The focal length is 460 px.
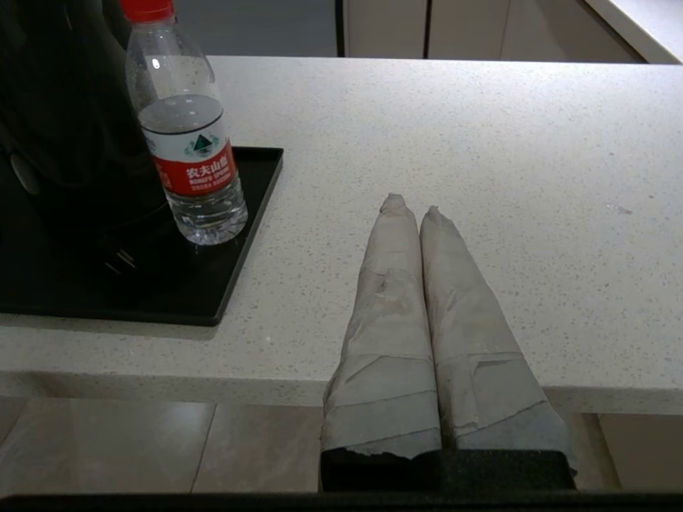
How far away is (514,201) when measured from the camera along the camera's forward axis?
1.528 feet

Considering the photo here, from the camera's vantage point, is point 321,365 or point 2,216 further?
point 2,216

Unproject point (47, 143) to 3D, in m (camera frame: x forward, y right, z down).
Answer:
(0.378, -0.231, -0.089)

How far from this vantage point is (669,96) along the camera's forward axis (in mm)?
617

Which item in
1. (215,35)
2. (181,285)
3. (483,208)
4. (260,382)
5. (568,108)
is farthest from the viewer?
(215,35)

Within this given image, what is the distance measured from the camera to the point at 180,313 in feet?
1.241

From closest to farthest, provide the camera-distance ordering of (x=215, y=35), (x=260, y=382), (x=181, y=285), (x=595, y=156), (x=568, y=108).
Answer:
(x=260, y=382), (x=181, y=285), (x=595, y=156), (x=568, y=108), (x=215, y=35)

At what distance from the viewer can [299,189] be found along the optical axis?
1.624 feet

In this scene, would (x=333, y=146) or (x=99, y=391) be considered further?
(x=333, y=146)

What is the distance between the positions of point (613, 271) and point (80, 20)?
0.471m

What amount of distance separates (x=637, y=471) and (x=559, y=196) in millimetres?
823

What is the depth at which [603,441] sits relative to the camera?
3.361ft

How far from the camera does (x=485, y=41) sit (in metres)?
1.723

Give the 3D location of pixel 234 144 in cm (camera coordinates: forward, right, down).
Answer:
(56.8, -12.9, -13.5)

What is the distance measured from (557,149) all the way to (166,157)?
43.1 cm

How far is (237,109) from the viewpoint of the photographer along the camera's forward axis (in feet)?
2.073

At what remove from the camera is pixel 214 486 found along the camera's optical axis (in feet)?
3.515

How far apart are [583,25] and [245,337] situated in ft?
4.098

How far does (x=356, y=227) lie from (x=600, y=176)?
28.5 cm

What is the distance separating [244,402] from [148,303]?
0.116 meters

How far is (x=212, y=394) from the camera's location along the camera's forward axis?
35.4cm

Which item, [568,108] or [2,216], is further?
[568,108]

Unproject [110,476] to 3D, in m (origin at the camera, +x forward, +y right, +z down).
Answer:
(1.101, -0.535, 0.514)
